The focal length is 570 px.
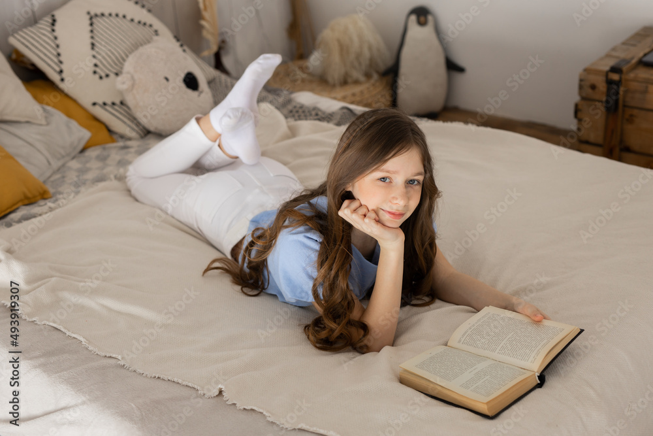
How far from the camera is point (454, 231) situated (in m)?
1.45

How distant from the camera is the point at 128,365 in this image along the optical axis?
3.49 feet

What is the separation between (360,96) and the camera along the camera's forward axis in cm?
271

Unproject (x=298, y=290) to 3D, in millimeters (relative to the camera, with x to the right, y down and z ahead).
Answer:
(-55, 144, 1133)

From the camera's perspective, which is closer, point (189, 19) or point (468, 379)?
point (468, 379)

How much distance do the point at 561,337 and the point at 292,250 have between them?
0.51 meters

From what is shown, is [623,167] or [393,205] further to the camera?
[623,167]

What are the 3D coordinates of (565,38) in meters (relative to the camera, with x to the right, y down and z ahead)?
(1.05, -0.79, 2.52)

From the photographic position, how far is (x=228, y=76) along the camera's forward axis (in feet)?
8.34

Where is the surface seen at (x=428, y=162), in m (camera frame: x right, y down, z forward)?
(0.20, -0.11, 1.12)

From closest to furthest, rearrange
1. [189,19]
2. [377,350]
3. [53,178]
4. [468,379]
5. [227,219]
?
[468,379], [377,350], [227,219], [53,178], [189,19]

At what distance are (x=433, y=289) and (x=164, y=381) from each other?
2.00 ft

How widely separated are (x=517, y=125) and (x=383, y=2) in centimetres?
96

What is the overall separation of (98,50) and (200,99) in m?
0.39

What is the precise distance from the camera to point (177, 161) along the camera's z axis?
1.61 m

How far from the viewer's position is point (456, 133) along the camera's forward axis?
1.89 meters

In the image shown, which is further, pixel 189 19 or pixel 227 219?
pixel 189 19

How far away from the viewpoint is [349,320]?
1.10 metres

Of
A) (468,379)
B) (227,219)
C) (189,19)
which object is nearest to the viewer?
(468,379)

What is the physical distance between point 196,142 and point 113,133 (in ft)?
2.22

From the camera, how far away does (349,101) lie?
2672 millimetres

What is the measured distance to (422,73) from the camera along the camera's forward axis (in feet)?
9.22

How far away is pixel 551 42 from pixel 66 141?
2060 millimetres
